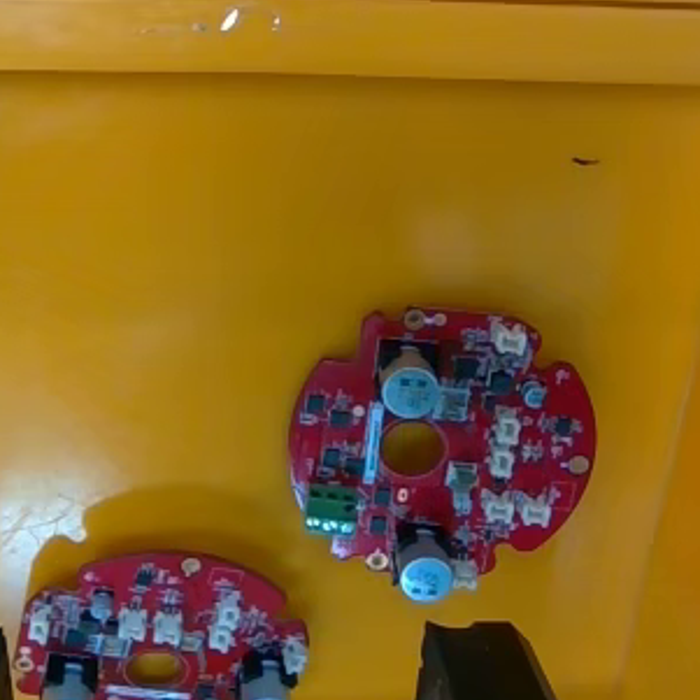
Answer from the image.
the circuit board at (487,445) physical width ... 9.0 centimetres.
